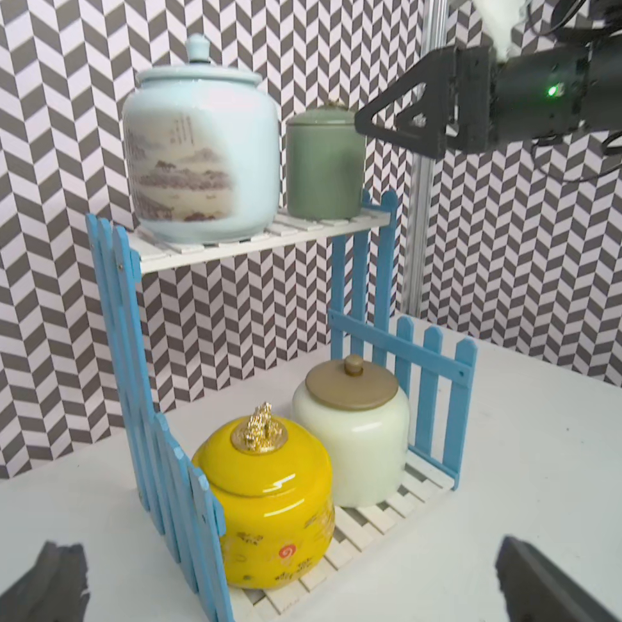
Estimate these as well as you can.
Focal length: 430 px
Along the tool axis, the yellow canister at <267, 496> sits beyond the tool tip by 0.184 m.
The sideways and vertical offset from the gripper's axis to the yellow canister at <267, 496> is 0.002 m left and 0.194 m down.
